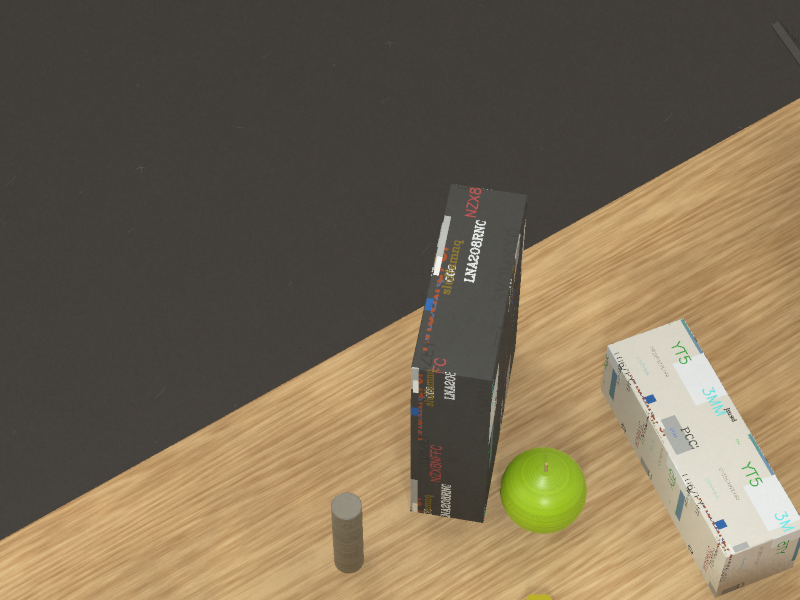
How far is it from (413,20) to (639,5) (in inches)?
12.31

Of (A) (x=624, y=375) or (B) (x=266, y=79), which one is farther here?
(B) (x=266, y=79)

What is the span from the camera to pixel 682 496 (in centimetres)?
157.6

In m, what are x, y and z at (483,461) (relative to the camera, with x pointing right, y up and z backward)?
(0.062, -0.120, -1.538)

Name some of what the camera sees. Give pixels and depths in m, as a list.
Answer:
- cylinder (347, 532): 1.537 m

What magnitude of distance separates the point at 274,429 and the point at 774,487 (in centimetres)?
40.0

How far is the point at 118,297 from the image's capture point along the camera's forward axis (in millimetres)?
2581

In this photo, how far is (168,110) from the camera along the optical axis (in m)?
2.75

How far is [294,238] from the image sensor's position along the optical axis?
2632mm

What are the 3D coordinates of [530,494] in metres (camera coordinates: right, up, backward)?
(0.099, -0.147, -1.569)

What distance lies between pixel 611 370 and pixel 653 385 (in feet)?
0.15

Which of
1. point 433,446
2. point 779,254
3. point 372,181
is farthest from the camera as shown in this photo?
point 372,181

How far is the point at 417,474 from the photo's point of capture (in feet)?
5.16

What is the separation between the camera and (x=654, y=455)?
1.61 meters

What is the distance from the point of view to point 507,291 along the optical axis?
1486mm

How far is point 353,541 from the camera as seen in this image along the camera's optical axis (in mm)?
1551

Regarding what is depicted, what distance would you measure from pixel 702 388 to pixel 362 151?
117.0 cm

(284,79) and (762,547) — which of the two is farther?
(284,79)
